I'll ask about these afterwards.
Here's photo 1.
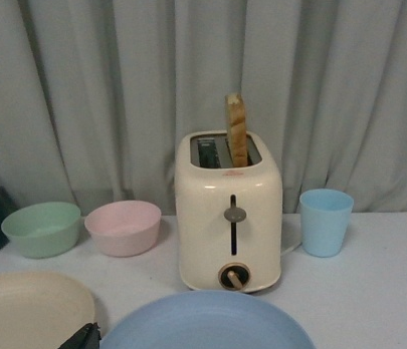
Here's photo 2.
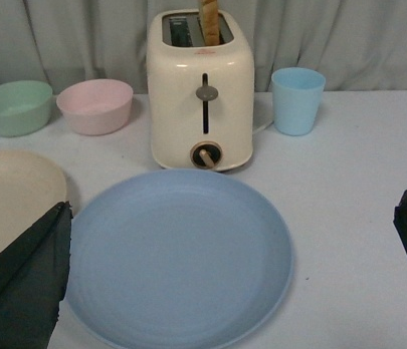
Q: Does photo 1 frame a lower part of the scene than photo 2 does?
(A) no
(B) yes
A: (A) no
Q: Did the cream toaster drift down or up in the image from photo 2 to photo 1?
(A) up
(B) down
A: (B) down
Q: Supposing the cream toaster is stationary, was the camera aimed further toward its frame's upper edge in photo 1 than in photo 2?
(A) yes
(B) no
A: (A) yes
